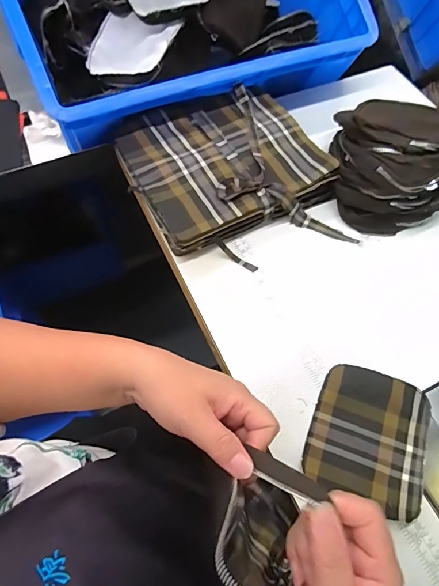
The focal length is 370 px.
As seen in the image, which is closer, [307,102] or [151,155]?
[151,155]

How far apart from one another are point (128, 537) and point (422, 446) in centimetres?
29.6

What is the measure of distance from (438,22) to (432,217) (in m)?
0.525

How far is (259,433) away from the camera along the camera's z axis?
0.285 meters

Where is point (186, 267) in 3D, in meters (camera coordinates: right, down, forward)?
(-0.042, -0.032, 0.476)

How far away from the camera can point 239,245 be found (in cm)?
49.5

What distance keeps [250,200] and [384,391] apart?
0.278 meters

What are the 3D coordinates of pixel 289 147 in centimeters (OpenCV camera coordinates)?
(10.0, -20.6, 53.2)

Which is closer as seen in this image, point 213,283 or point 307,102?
point 213,283

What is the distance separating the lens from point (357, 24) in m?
0.612

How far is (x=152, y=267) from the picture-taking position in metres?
1.036

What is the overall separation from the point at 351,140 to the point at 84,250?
598 millimetres

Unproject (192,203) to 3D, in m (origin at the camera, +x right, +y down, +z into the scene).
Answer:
(-0.034, -0.113, 0.479)

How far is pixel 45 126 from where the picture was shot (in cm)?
66.2

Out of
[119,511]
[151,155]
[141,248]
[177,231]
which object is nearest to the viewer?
[119,511]

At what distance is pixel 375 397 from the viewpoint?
397 mm

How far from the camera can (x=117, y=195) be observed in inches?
34.29

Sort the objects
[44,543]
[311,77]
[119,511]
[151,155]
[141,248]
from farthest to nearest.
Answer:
[141,248] > [311,77] > [151,155] > [119,511] > [44,543]

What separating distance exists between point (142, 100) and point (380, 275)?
0.399 metres

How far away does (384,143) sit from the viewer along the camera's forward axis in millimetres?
478

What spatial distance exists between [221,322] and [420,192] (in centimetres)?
30.3

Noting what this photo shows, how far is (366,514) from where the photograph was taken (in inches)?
9.09
